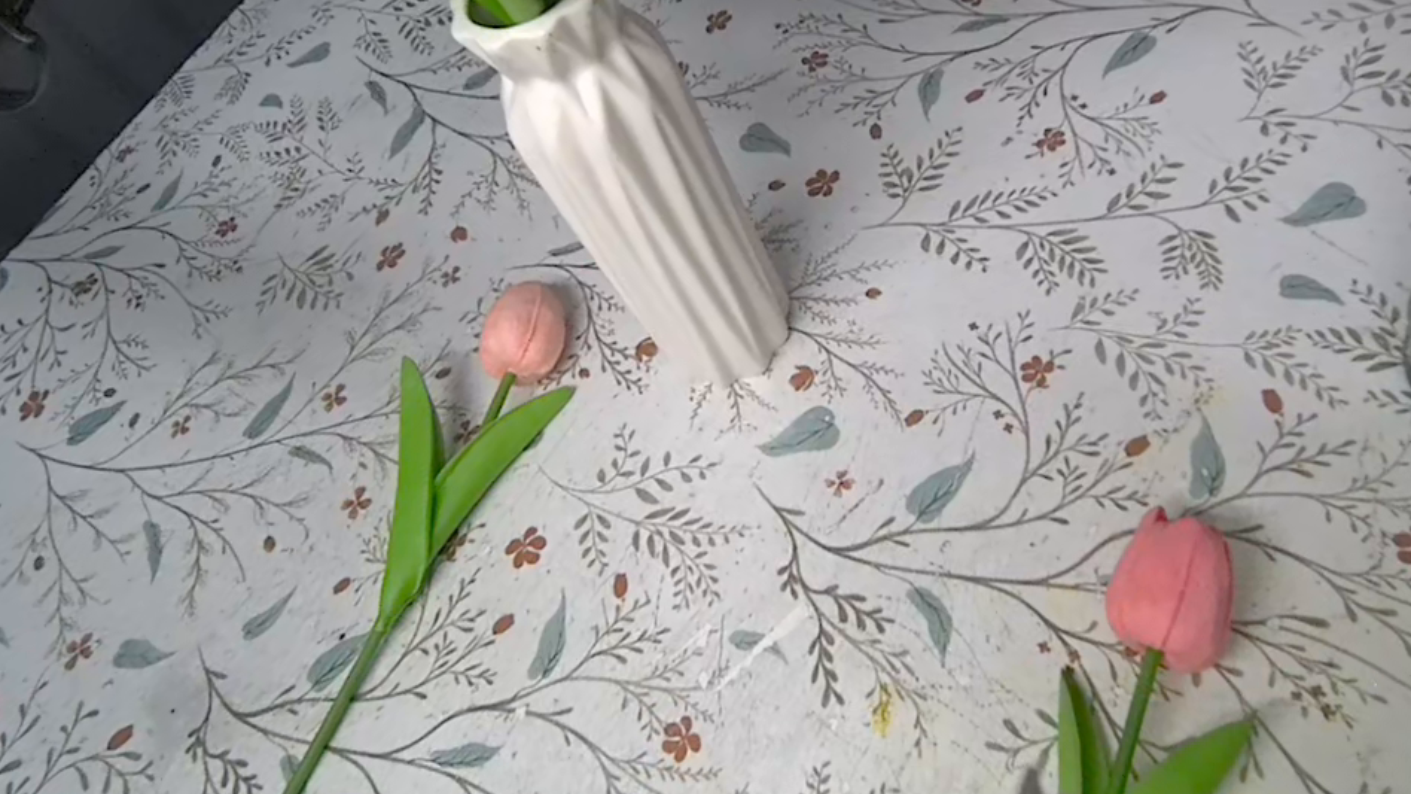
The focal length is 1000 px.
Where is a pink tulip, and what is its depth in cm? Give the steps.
Pixel: (1176, 563)
Endpoints: (1156, 649), (1199, 519)
Apparent size = √((1199 - 1156)² + (649 - 519)²) = 137 px
Physical size ≈ 3.9 cm
Depth = focal length · physical size / apparent size = 1000 · 3.9 / 137 = 28.5 cm
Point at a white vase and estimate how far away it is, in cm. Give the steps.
Pixel: (619, 154)
Endpoints: (561, 213), (708, 133)
Apparent size = √((708 - 561)² + (213 - 133)²) = 167 px
Physical size ≈ 5.6 cm
Depth = focal length · physical size / apparent size = 1000 · 5.6 / 167 = 33.5 cm
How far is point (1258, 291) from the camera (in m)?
0.387
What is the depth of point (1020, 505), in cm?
36.5
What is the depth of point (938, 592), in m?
0.356
